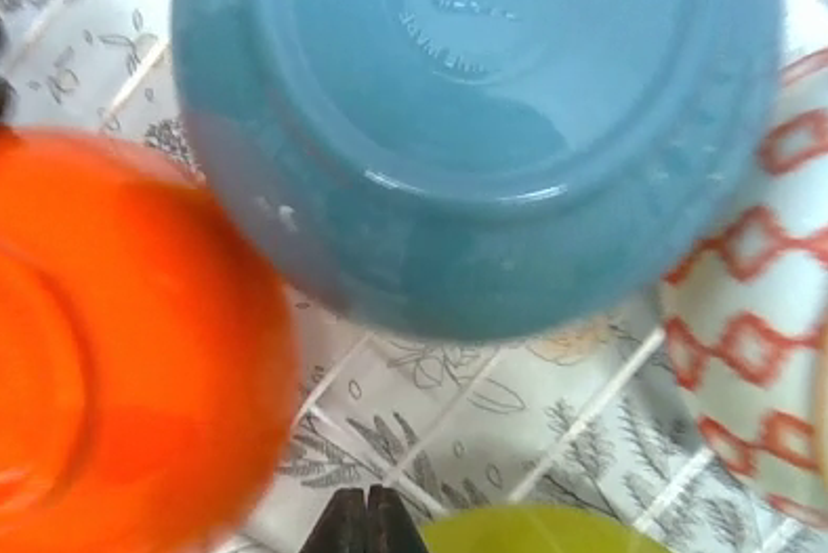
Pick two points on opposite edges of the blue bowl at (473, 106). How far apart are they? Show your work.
Actual size ~ 9.8 cm
Edges: (185, 113), (766, 113)
Size in the image = 766 - 185 = 581 px
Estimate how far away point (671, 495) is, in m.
0.238
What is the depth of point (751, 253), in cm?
15.9
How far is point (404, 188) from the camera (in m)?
0.126
